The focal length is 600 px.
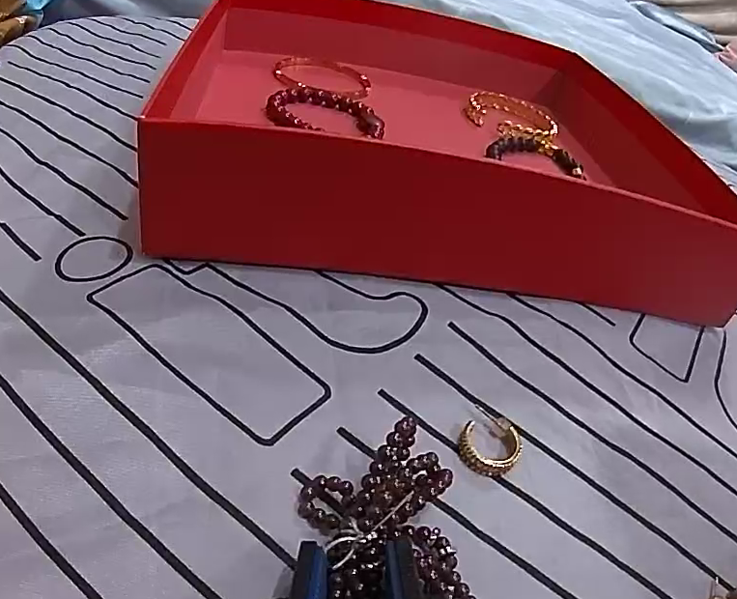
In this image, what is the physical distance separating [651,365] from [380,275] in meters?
0.10

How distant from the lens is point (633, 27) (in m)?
0.90

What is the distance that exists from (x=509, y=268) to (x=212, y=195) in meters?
0.10

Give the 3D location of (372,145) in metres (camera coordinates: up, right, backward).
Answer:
(0.044, 0.001, -0.166)

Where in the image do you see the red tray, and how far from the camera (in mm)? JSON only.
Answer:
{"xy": [430, 242], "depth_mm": 191}

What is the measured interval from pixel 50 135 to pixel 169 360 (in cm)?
15.8

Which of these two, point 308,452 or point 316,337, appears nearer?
point 308,452

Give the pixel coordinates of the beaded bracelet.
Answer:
(382, 522)

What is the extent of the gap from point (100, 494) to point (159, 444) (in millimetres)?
20

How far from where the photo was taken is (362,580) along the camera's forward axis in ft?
0.38

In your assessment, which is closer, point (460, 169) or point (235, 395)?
point (235, 395)

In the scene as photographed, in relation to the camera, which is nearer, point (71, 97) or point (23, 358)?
point (23, 358)

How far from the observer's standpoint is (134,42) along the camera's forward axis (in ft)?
1.18

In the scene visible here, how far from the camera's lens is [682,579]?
136 millimetres

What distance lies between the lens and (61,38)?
13.95 inches

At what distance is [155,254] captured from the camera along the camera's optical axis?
0.606 ft

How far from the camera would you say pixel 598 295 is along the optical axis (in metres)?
0.21

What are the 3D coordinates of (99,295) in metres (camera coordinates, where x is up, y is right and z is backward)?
(0.004, -0.081, -0.168)

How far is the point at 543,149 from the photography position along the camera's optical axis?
32.9cm
